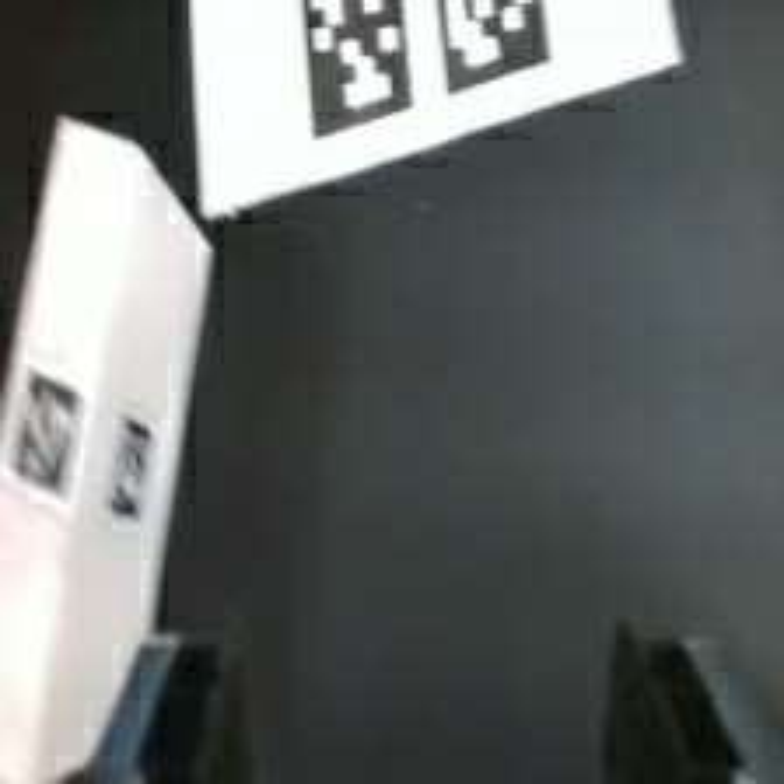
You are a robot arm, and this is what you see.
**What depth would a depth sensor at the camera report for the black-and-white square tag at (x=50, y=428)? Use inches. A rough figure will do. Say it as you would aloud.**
Seven inches

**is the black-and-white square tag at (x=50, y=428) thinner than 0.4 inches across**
Nope

